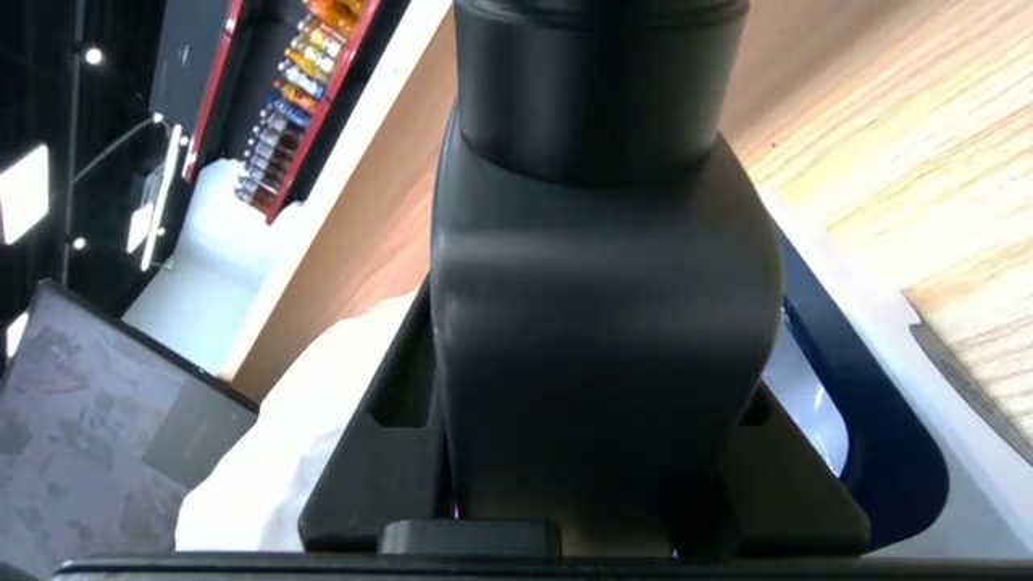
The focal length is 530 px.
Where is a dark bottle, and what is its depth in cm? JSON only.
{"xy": [607, 263], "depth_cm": 5.5}
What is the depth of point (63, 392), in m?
0.618
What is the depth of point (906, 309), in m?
0.143
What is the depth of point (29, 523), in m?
0.708
